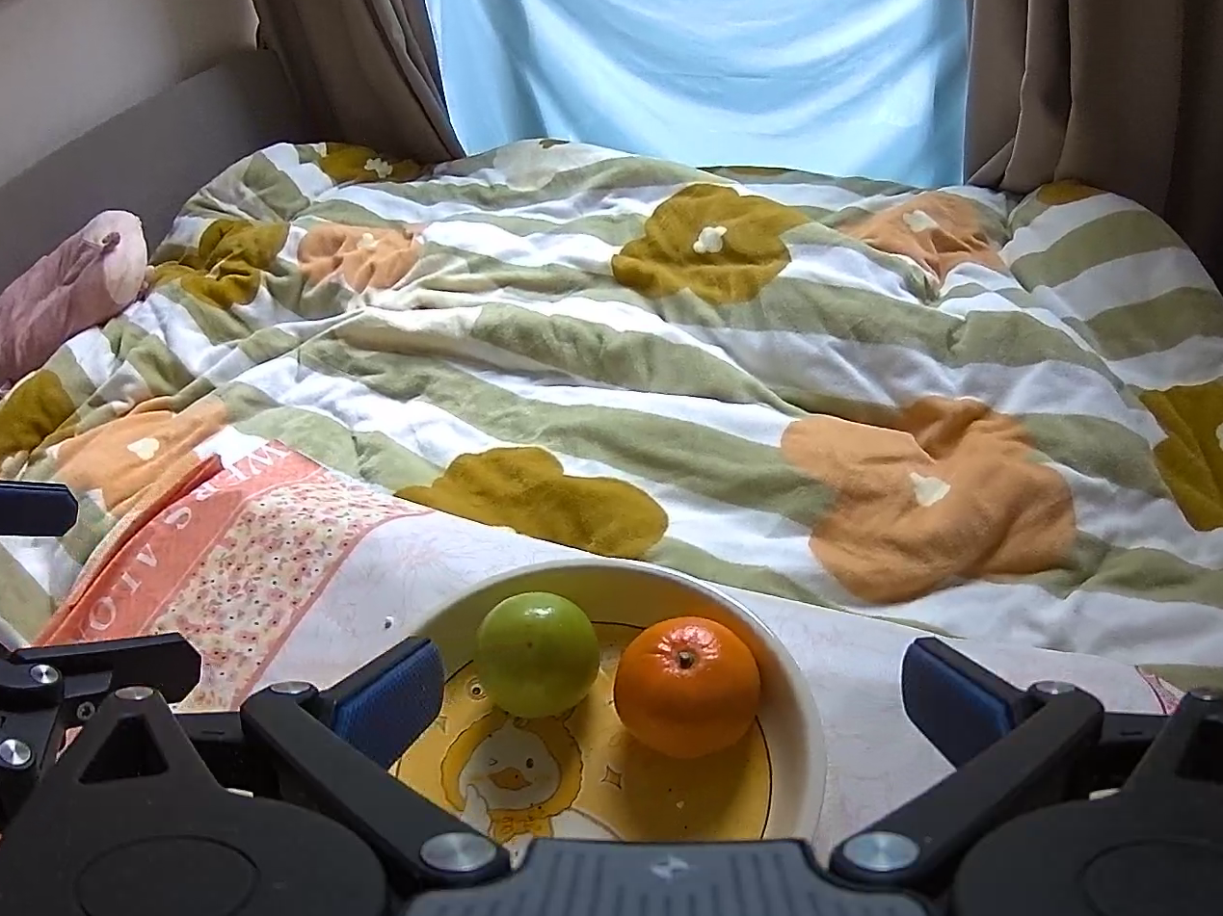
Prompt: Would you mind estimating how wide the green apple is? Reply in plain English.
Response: Probably around 5.4 cm.

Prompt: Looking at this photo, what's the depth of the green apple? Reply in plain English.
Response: 28.1 cm from the camera.

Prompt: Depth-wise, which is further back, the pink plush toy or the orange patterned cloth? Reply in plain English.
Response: The pink plush toy is further.

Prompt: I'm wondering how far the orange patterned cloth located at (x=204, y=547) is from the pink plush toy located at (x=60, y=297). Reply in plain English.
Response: Straight line: 87.1 cm.

